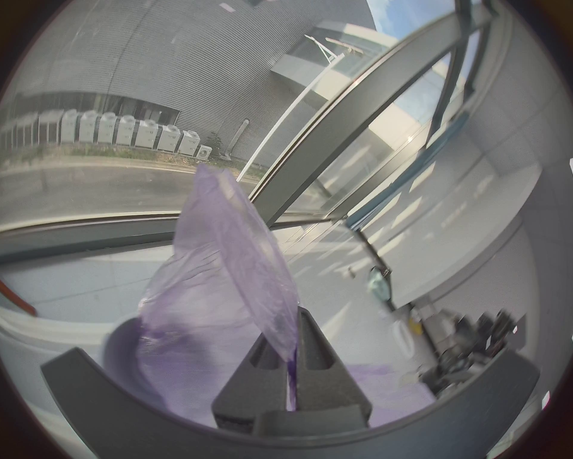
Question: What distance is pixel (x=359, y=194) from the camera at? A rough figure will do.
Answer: Approx. 1790 mm

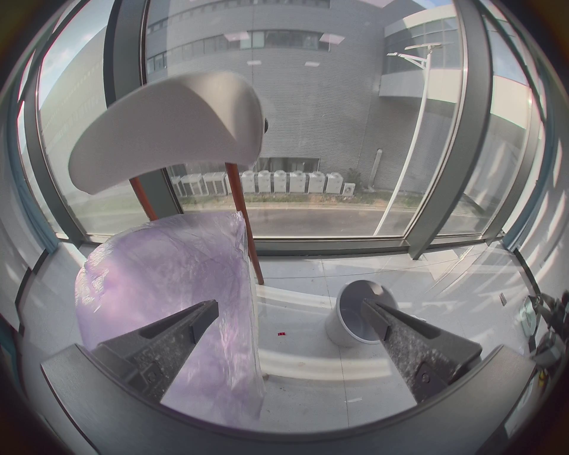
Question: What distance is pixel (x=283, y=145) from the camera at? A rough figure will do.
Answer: Approx. 545 mm

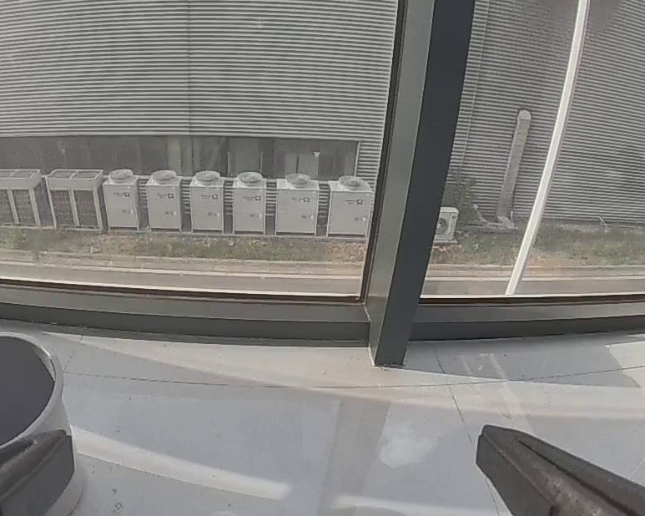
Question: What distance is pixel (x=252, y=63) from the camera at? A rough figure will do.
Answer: Approx. 722 mm

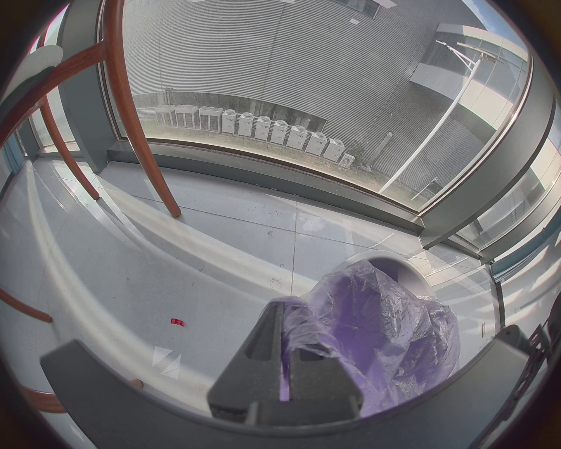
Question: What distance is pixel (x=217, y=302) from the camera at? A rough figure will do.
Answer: Approx. 279 mm

